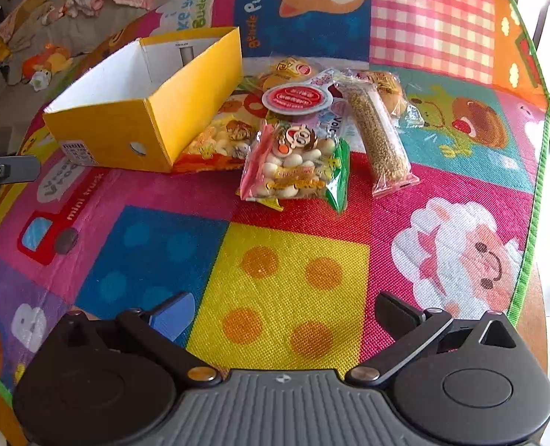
The scene depth at the surface at (x=277, y=187) is 7 inches.
Between the surface at (x=112, y=325) and the surface at (x=194, y=42), the one lying at greater depth is the surface at (x=194, y=42).
A string stretched from the surface at (x=277, y=187) to the surface at (x=456, y=56) would measure 14 inches.
The surface at (x=145, y=262) lies at roughly 7 inches from the camera.
The surface at (x=456, y=56) has a depth from the camera of 11 inches.
